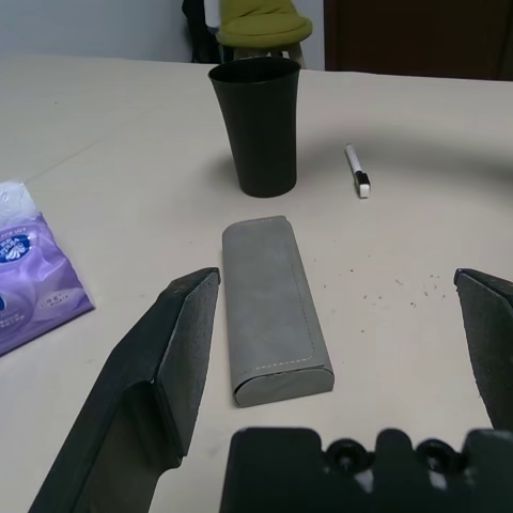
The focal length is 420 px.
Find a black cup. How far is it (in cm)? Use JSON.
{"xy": [257, 90], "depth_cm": 34.0}
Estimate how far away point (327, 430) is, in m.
0.228
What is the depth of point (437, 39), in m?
1.949
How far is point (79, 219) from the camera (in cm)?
40.3
